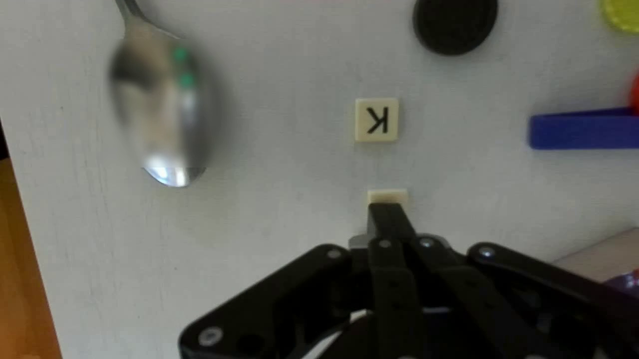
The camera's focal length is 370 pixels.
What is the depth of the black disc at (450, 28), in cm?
14.1
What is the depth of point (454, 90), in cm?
15.7
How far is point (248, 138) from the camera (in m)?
0.164
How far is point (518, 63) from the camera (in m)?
0.153
